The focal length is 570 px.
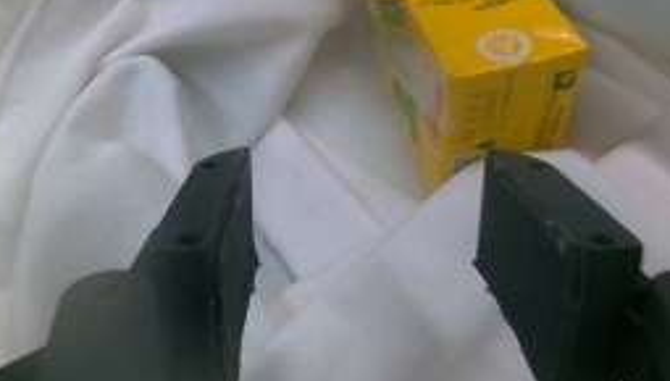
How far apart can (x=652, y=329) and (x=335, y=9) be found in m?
0.192

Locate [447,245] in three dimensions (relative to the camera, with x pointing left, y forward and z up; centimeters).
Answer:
(-2.8, 14.5, -1.4)

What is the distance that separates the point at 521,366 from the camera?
0.476 ft

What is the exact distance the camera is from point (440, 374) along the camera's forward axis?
135 mm

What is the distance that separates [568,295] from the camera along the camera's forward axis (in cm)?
7.4

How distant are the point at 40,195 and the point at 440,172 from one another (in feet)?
0.388

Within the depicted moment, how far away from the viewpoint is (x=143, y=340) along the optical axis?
0.056 m

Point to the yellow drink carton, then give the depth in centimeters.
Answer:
[471, 56], 15.9 centimeters

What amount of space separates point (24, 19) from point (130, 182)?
9.2 centimetres

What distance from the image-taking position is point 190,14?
0.208 meters

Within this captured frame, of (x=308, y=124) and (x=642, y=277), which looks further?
(x=308, y=124)

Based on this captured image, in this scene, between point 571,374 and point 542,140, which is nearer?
point 571,374

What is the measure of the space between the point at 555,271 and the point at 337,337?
62mm

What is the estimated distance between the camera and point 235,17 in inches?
8.22

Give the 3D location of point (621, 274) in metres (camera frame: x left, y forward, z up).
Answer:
(-0.035, 0.072, -0.010)

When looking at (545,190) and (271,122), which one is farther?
(271,122)

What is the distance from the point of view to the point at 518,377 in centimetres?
14.4

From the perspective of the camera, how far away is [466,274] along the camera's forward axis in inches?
5.57
